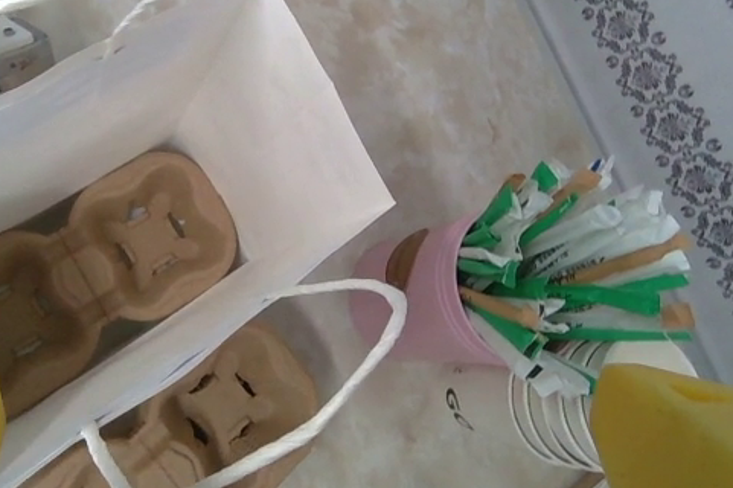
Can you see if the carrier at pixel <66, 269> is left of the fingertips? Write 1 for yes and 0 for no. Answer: 1
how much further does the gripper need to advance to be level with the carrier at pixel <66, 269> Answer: The carrier at pixel <66, 269>: 0.253 m.
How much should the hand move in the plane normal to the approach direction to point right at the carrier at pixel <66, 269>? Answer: You'd move 0.148 m to the left and 0.155 m down.
